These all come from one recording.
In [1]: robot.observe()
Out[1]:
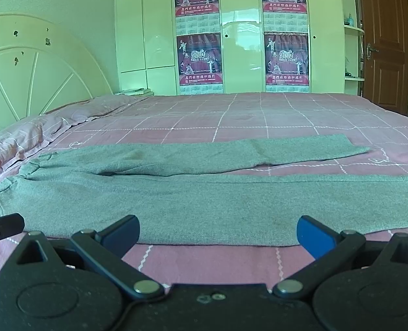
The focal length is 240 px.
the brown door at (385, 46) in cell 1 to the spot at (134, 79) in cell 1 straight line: 266 cm.
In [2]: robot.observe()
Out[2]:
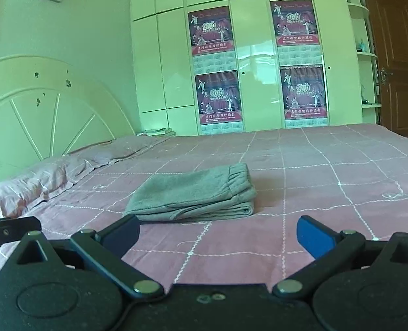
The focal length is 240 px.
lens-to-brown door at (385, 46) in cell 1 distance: 187 cm.
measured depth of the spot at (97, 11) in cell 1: 159 cm.
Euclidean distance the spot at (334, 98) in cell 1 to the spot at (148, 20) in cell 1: 167 cm.
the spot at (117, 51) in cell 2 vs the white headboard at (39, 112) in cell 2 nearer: The white headboard at (39, 112) in cell 2.
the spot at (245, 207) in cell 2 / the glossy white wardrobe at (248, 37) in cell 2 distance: 181 cm.
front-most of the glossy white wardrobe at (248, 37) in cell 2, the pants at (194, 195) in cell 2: The pants.
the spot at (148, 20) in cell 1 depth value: 185 cm.
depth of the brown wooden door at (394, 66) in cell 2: 187 cm.
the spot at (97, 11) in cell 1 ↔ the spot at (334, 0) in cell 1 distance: 201 cm.
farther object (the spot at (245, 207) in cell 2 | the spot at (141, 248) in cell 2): The spot at (245, 207) in cell 2.
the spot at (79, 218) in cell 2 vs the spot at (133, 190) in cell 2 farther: The spot at (133, 190) in cell 2.
